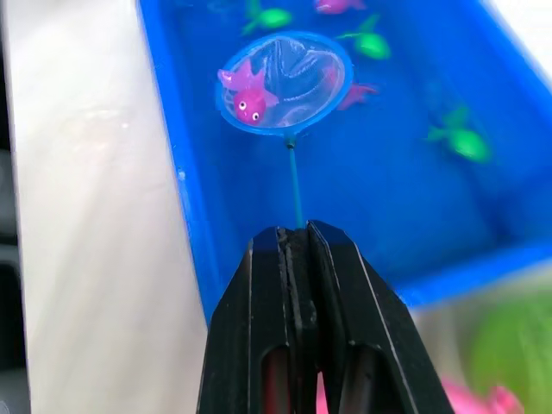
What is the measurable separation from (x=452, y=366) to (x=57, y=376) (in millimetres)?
201

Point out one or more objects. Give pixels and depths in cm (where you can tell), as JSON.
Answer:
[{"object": "pink fish", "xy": [246, 97], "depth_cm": 18.4}, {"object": "net", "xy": [284, 82]}]

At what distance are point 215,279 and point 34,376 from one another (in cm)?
12.3

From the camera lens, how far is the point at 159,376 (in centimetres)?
17.3

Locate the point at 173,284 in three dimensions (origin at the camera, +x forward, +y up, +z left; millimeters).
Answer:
(192, -46, 58)

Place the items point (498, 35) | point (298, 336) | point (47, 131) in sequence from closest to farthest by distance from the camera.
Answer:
point (298, 336) → point (498, 35) → point (47, 131)

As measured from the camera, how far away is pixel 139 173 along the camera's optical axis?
0.22 meters

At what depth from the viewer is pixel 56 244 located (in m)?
0.21

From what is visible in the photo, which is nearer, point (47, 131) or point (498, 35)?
point (498, 35)

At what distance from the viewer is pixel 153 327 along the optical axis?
184 mm

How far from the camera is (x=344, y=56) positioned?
17.7 centimetres

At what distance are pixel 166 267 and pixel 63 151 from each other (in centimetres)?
11.8

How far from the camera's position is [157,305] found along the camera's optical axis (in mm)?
188

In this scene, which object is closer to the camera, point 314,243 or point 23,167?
point 314,243

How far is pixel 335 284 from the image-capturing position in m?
0.06

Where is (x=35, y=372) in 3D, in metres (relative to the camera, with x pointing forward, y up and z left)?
(0.178, -0.090, 0.128)

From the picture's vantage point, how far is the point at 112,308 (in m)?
0.19

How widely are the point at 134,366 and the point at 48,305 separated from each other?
64 mm
